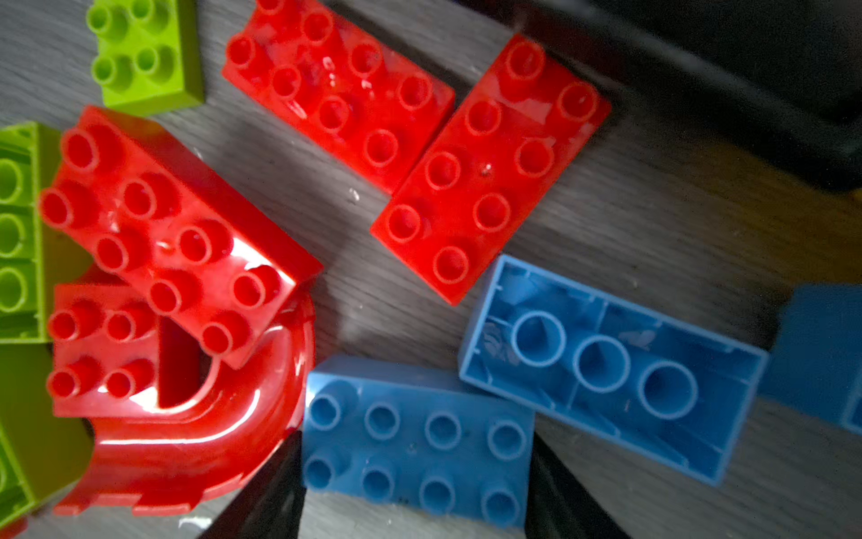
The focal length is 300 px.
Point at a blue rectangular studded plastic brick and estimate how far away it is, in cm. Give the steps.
Position in the image: (408, 439)
Opposite edges: (305, 417), (530, 459)
Span in the image = √((530 − 305)² + (459 − 417)²) = 229 px
Real span ≈ 6.0 cm
Depth = focal length × real span ÷ span in the image = 300 × 6.0 ÷ 229 = 7.9 cm
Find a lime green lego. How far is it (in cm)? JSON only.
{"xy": [145, 70], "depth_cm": 10.1}
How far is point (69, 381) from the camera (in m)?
0.09
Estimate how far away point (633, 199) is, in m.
0.09
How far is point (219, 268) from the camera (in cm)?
7.7
